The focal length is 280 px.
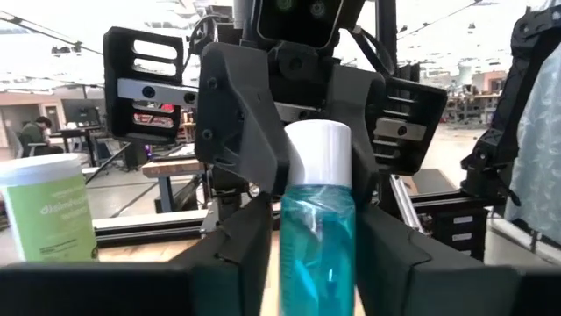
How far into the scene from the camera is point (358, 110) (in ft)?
0.453

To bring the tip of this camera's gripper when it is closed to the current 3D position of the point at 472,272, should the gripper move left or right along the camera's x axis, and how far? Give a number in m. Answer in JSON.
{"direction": "right", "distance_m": 0.020}

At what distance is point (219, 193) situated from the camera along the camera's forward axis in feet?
2.028

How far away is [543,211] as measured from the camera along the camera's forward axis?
188.2 centimetres

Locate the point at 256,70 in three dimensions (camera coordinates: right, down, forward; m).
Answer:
(-0.012, -0.042, 0.134)

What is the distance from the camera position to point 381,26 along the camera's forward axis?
569 mm

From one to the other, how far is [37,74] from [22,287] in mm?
6387

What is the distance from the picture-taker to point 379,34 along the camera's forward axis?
1.888 feet

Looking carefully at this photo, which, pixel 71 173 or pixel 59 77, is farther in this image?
pixel 59 77

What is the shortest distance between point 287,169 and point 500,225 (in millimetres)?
2842

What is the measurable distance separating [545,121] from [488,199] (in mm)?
1716

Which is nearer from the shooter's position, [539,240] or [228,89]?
[228,89]

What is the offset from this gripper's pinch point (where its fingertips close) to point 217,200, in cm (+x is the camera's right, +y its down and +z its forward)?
(-15.3, 7.0, 51.9)

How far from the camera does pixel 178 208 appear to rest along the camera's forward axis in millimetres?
1849

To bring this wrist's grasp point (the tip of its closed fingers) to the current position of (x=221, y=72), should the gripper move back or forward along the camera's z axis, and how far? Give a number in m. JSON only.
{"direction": "forward", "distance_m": 0.021}

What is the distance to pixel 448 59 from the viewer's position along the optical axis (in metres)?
4.937

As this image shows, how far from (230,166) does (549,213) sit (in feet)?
8.176

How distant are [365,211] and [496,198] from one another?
744 mm

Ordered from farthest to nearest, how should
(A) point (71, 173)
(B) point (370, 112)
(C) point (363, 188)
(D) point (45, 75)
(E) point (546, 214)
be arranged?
1. (D) point (45, 75)
2. (E) point (546, 214)
3. (A) point (71, 173)
4. (B) point (370, 112)
5. (C) point (363, 188)

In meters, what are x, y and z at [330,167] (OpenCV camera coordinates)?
(0.016, 0.002, 0.093)

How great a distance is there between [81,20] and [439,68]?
20.020 feet

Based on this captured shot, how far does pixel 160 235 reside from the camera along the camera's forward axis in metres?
0.631

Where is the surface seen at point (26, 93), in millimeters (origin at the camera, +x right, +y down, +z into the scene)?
(-4202, -1098, 4620)

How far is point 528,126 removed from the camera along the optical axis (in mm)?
1932

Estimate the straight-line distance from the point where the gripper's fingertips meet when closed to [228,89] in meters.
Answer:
0.064

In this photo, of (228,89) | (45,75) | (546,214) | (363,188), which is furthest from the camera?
(45,75)

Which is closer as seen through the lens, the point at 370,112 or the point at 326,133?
the point at 326,133
